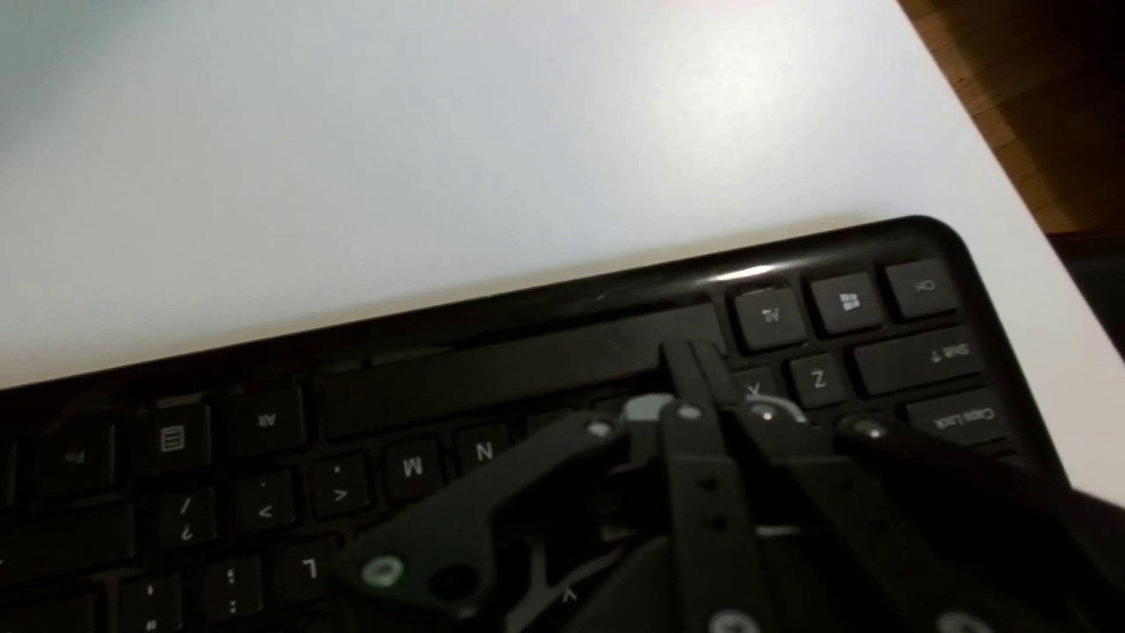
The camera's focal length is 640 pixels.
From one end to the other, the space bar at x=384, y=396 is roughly 11.0 cm.
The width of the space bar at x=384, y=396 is 1.6 cm.
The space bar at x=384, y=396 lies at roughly 17.3 cm from the camera.
